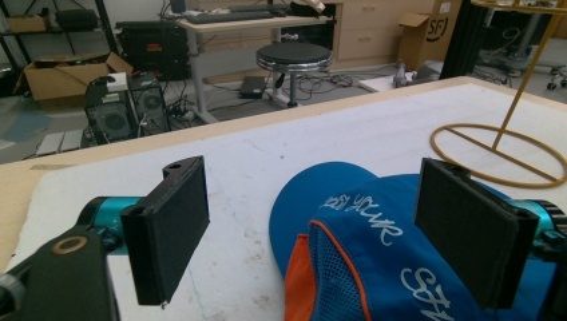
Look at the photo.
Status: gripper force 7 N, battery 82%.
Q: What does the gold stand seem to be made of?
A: Metal wire
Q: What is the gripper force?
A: 7 N
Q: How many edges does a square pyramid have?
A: A square pyramid has eight edges.
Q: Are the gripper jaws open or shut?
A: The gripper jaws are open.
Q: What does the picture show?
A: A gripper with two black jaws reaches over a white-topped table holding a blue and orange cap and a gold wire stand, with a cluttered room behind.
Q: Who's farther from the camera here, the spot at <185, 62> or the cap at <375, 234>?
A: the spot at <185, 62>
